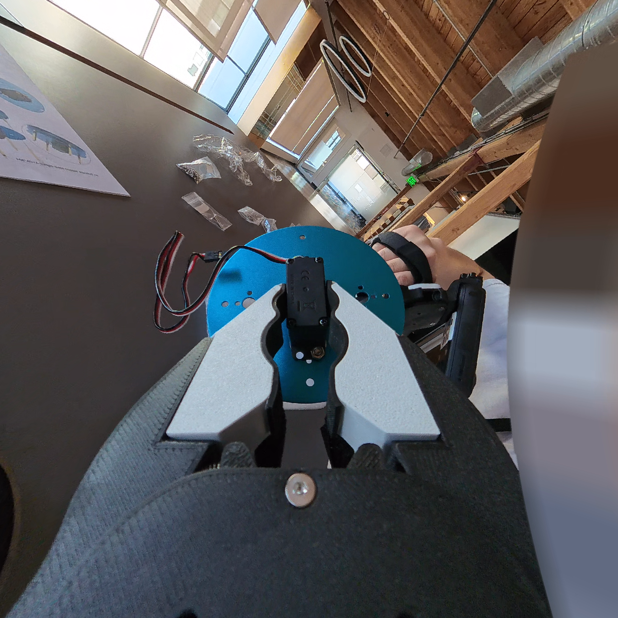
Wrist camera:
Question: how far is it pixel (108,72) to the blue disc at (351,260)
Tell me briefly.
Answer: From pixel (108,72) to the blue disc at (351,260) it is 57.3 centimeters.

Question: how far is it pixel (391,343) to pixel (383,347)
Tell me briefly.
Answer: From pixel (391,343) to pixel (383,347) it is 0.4 centimeters.

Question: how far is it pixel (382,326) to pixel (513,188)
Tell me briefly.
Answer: From pixel (382,326) to pixel (513,188) it is 307.2 centimeters.

